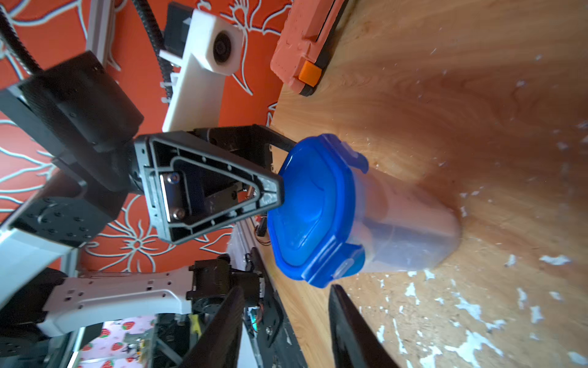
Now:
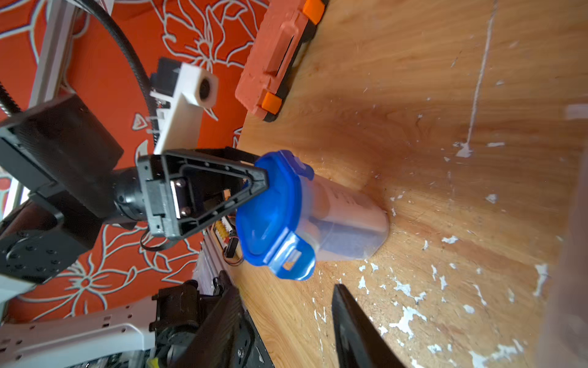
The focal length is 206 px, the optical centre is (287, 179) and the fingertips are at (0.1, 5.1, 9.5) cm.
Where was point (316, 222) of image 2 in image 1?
[372, 228]
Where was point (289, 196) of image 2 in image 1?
[337, 194]
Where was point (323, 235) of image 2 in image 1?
[379, 243]
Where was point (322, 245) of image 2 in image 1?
[377, 255]
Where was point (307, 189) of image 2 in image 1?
[361, 185]
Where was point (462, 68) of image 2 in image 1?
out of view
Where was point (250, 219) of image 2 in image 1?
[285, 219]
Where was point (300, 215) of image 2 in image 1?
[353, 220]
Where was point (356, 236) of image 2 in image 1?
[420, 244]
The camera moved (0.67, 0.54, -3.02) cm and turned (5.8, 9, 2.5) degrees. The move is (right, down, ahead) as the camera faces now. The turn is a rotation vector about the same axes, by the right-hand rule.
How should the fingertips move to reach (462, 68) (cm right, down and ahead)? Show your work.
Match in image 1: out of view, so can't triangulate
Depth by eye ≈ 19.6 cm
Right of the camera ≈ 16.7 cm
Down from the camera ≈ -9.9 cm
Offset = (right, down, depth) - fingertips = (16.7, -9.9, 19.6) - (0.1, 5.1, 9.5) = (16.6, -15.0, 10.1) cm
If I closed now, would that point be between the fingertips? no
